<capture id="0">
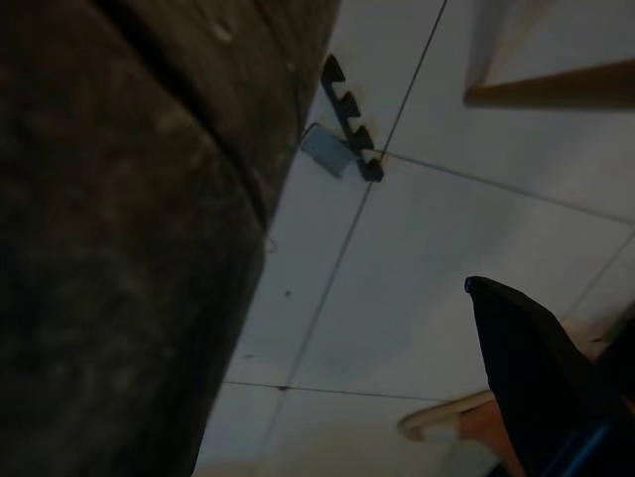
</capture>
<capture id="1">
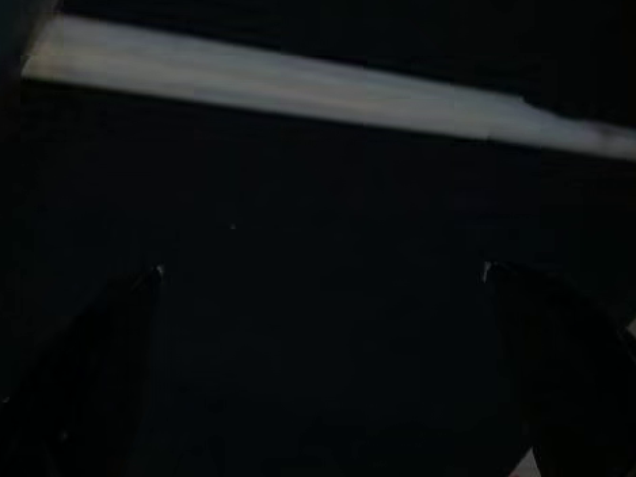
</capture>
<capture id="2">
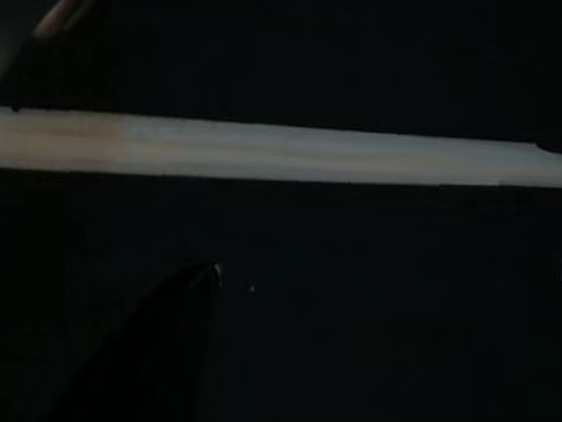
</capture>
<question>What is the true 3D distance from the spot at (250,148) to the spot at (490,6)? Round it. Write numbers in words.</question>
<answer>Seventeen centimetres</answer>
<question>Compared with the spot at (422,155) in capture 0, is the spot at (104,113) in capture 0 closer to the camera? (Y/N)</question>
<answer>Y</answer>
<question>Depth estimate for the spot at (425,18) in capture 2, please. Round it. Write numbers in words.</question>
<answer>Thirty-three centimetres</answer>
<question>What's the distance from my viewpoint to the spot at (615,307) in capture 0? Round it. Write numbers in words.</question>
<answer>Eighty-two centimetres</answer>
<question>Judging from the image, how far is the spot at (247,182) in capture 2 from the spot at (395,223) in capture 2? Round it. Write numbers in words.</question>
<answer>Eleven centimetres</answer>
